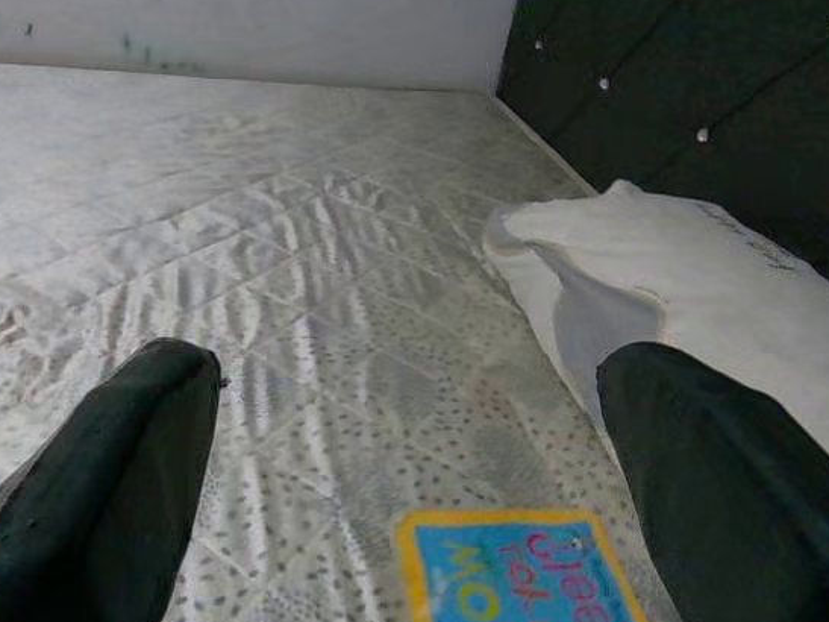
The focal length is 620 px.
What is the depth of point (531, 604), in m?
0.48
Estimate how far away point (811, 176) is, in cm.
73.9
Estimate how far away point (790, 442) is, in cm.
7.1
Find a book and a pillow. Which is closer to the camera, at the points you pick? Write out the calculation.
Book: pixel (519, 593), depth ~ 48.6 cm
Pillow: pixel (613, 269), depth ~ 64.9 cm
Comparison: 48.6 < 64.9
Answer: book
